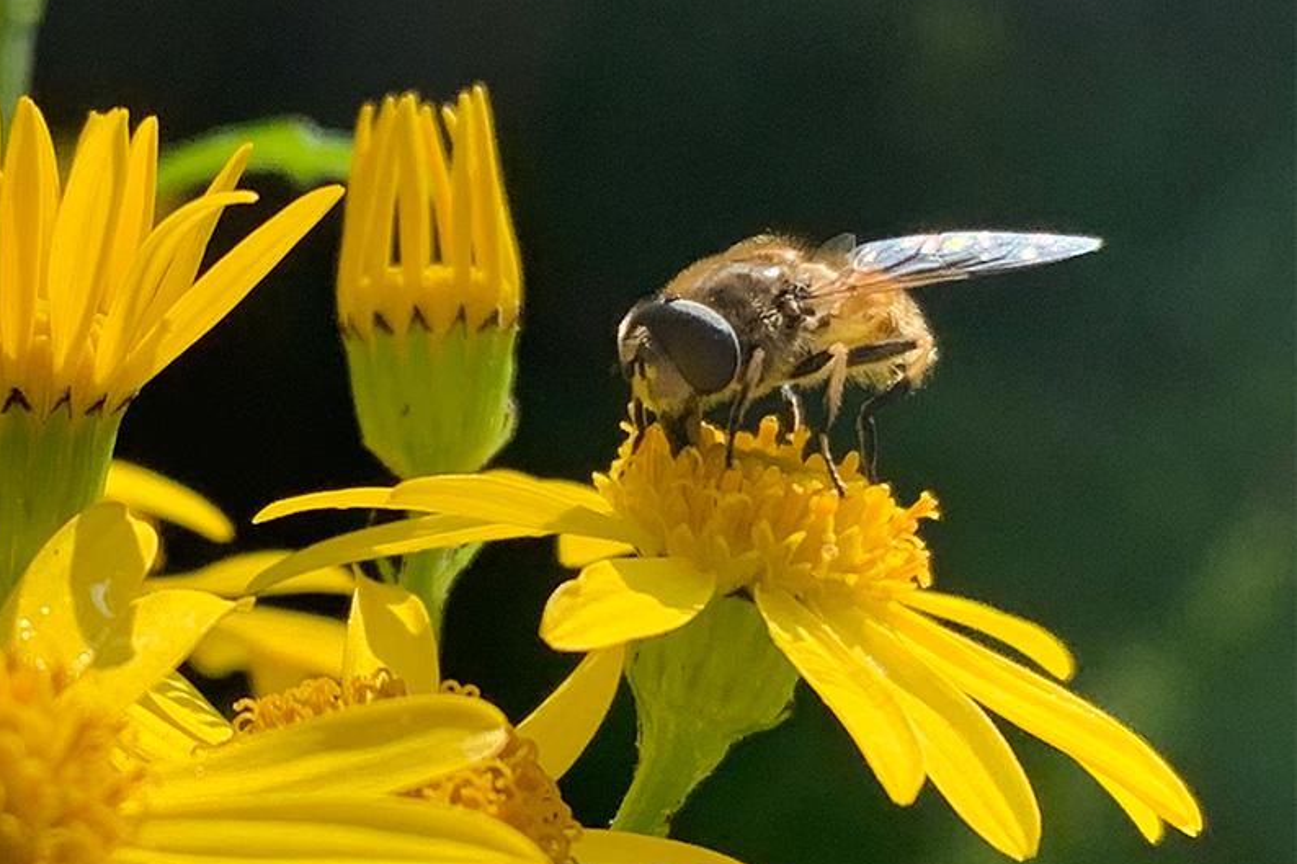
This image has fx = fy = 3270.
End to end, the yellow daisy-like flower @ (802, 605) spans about 2.3 centimetres.
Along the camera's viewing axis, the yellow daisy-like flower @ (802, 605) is 7.9 centimetres out.
